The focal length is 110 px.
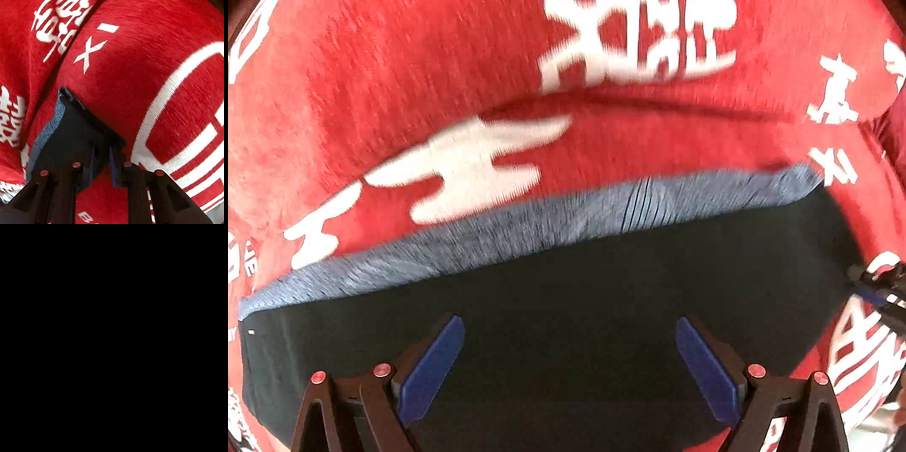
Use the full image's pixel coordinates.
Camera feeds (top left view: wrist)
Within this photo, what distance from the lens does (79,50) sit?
0.568 feet

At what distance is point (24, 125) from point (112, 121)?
0.278 m

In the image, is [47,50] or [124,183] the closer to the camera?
[124,183]

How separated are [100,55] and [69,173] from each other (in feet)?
0.516

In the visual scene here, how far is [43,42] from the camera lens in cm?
14.8

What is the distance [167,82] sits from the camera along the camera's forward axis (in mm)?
99

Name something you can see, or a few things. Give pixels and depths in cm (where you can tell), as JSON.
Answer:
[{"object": "red blanket", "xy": [138, 68], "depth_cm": 11.7}, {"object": "pants", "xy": [72, 130]}]

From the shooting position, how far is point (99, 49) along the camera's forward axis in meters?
0.149

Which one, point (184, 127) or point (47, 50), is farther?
point (47, 50)

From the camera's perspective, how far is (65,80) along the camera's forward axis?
19.6 centimetres

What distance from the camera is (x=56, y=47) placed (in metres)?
0.170

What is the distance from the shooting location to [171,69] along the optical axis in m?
0.096

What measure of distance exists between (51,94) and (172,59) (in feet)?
0.823

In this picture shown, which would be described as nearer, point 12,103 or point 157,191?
point 157,191

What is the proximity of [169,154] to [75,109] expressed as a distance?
13.5 cm

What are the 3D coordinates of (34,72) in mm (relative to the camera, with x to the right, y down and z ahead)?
(-168, -90, 177)

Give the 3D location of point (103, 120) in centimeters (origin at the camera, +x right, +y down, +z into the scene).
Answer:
(-1.1, 1.1, 14.4)

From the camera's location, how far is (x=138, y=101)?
119mm
